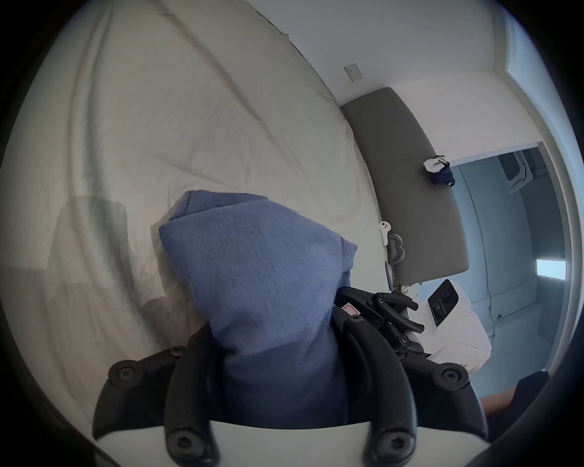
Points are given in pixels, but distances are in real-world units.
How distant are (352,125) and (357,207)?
1.04m

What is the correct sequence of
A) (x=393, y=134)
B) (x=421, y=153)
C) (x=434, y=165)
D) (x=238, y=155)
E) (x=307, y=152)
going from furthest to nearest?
(x=393, y=134) → (x=421, y=153) → (x=434, y=165) → (x=307, y=152) → (x=238, y=155)

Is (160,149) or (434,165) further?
(434,165)

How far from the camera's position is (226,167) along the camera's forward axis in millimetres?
117

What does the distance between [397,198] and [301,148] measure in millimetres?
912

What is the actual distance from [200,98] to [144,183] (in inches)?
3.59

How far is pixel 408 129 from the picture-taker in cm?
86.4

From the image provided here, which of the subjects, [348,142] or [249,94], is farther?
[348,142]

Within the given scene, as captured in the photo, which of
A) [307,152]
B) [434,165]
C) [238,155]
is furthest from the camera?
[434,165]

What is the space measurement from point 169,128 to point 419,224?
109.0 cm

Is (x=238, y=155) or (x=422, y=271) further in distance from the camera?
(x=422, y=271)

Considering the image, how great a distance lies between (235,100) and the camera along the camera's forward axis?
0.14 m

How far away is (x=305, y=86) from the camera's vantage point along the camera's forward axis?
399mm

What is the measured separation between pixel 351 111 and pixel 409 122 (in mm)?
488

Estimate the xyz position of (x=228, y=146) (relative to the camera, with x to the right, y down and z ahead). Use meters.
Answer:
(-0.051, -0.070, 0.122)

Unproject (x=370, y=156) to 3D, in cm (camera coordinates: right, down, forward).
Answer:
(53.3, -52.7, 102.4)

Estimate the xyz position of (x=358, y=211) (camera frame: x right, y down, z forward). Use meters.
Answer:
(0.193, -0.066, 0.477)

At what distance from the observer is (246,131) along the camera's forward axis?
0.469ft

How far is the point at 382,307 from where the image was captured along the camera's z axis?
154mm

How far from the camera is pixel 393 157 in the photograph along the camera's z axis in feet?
3.06

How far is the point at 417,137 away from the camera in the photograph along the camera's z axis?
82.9cm

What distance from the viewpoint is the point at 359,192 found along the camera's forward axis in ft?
1.89

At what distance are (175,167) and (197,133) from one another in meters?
0.03
